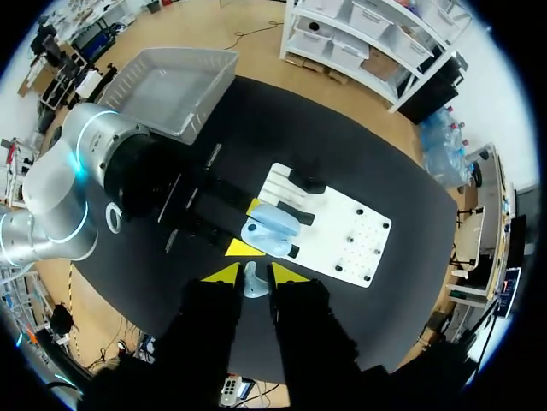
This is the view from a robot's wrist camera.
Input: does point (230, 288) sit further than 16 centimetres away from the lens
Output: No.
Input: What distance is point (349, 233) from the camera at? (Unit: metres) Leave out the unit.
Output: 0.326
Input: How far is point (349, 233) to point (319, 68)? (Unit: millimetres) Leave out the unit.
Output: 1562
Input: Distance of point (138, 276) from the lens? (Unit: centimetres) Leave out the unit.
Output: 29.5
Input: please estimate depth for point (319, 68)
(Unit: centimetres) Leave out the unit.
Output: 122.9
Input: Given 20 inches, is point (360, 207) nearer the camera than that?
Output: Yes.
